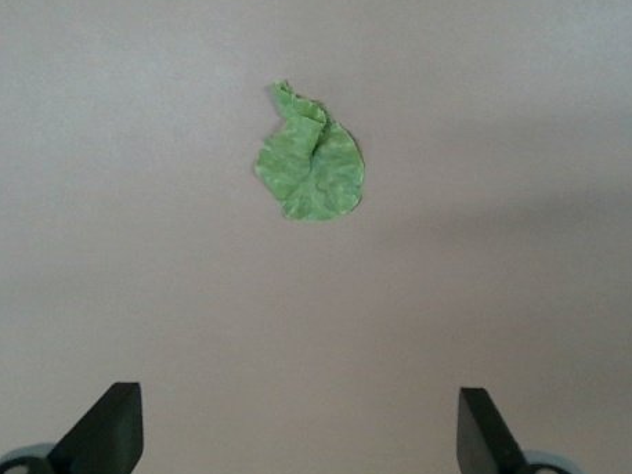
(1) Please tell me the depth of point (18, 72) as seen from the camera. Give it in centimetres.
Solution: Depth: 54.9 cm.
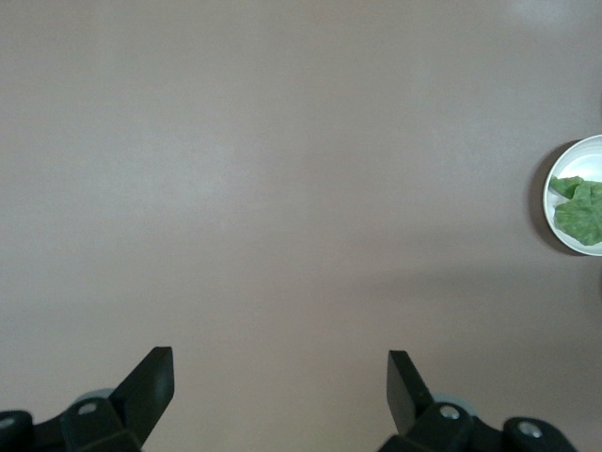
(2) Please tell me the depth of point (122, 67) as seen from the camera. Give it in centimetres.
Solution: Depth: 60.5 cm.
